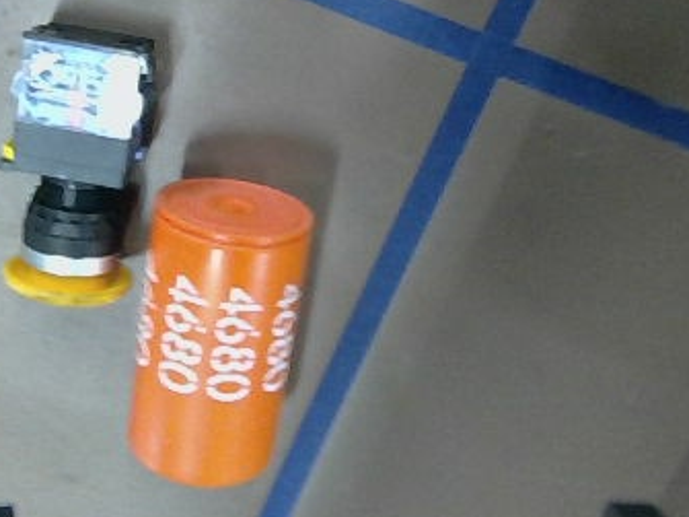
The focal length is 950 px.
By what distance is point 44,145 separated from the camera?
256 mm

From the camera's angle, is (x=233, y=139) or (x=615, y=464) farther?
(x=615, y=464)

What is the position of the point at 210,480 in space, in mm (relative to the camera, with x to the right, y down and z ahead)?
(-39, 65, 282)

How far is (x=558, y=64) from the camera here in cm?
27.9

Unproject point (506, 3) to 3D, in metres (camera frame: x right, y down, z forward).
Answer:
(0.046, -0.073, 0.272)

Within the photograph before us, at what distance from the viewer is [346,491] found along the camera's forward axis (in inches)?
13.20

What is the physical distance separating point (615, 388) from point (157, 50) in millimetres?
180

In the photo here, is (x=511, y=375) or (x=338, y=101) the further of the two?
(x=511, y=375)

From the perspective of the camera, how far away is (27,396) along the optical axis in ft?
1.05

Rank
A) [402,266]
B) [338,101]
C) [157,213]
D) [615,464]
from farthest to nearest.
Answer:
[615,464], [402,266], [338,101], [157,213]

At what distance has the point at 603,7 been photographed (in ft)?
0.90

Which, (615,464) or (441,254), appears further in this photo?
(615,464)

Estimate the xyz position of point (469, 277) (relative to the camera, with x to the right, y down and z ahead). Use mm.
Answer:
(39, 5, 305)

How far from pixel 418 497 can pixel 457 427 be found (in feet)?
0.10

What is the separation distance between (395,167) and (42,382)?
0.14 m

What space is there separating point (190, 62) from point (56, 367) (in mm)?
114

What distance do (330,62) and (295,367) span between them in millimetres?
102

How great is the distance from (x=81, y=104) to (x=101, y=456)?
135 mm

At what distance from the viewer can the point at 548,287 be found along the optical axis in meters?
0.31

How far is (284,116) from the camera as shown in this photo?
28.4 centimetres

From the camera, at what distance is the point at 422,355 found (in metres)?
0.32

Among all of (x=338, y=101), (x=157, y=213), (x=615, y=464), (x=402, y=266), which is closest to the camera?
(x=157, y=213)

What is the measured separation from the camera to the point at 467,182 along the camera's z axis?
29.2cm
